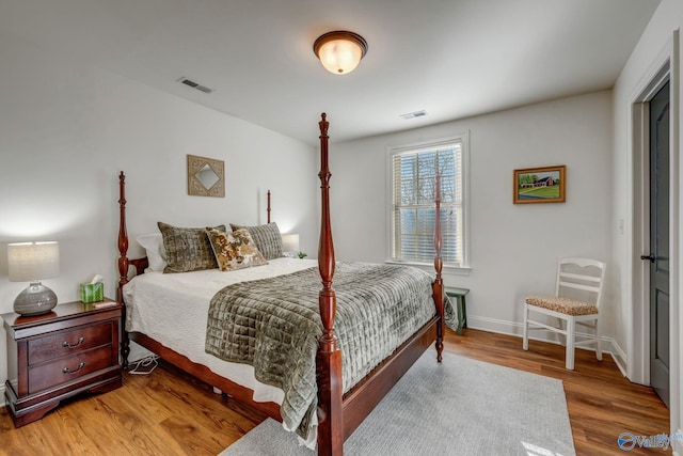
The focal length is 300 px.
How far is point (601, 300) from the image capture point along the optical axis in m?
2.70

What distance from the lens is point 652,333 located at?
219 centimetres

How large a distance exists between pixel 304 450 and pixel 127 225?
7.67 feet

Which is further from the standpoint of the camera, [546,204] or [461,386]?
[546,204]

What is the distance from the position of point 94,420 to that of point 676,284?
3.45 metres

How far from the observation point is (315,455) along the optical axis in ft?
5.26

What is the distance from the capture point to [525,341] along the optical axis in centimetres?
293

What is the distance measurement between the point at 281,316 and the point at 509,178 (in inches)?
119

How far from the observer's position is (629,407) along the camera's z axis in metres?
1.99

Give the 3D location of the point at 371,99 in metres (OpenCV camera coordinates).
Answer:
(0.31, -1.29, 3.04)

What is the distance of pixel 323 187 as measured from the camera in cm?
136

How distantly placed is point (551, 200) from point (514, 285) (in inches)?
38.7

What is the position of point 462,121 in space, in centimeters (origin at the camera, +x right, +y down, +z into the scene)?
(145, -128, 361)

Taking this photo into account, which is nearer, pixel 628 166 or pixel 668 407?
pixel 668 407

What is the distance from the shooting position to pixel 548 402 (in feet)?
6.75

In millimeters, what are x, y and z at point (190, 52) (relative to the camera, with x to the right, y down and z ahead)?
(-1110, -1287, 2213)

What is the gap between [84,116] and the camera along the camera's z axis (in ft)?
7.95

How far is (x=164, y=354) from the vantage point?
220 cm

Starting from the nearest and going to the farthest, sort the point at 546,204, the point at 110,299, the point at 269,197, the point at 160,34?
the point at 160,34 → the point at 110,299 → the point at 546,204 → the point at 269,197

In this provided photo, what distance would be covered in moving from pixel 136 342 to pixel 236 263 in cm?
102

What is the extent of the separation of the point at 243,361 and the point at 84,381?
1.40 meters

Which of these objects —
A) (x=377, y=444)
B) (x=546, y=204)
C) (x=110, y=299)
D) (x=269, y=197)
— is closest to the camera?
(x=377, y=444)

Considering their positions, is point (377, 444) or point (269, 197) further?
point (269, 197)
